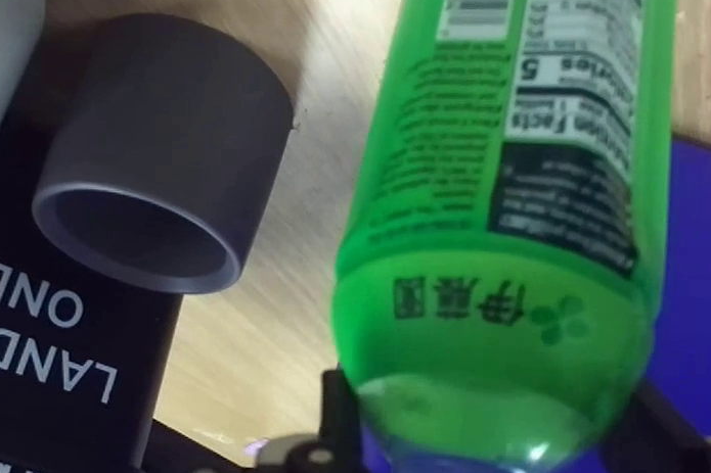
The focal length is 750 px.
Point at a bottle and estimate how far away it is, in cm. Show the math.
Location: (503, 247)
Endpoints: (346, 232), (663, 265)
Size in the image = √((663 - 346)² + (265 - 232)²) = 319 px
True size ≈ 6.1 cm
Depth = focal length · true size / size in the image = 750 · 6.1 / 319 = 14.3 cm
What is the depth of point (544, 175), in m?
0.136
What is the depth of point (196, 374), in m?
0.707
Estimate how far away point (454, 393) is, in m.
0.132
